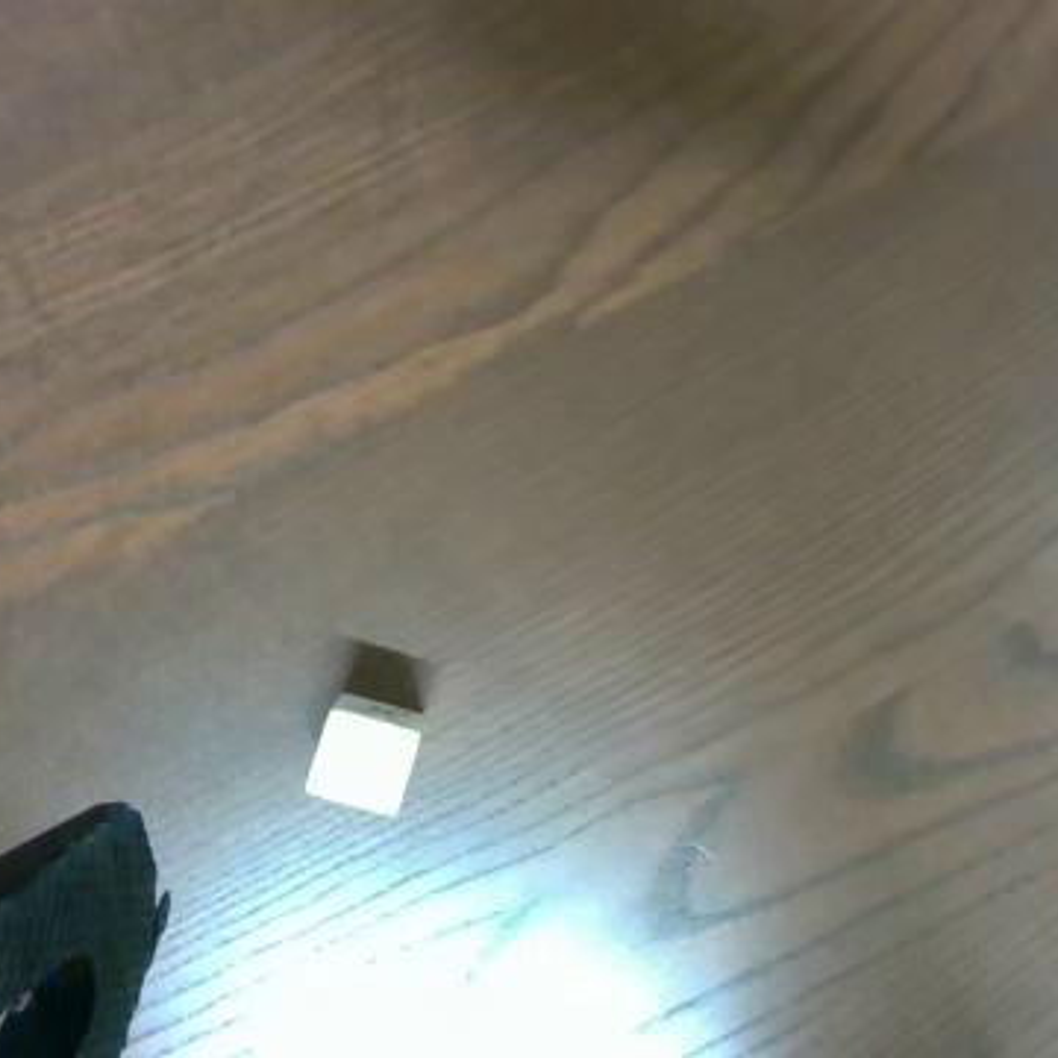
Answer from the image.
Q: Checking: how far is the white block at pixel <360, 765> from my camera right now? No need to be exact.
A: 12 inches
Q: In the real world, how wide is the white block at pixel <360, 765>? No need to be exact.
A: 1 inch
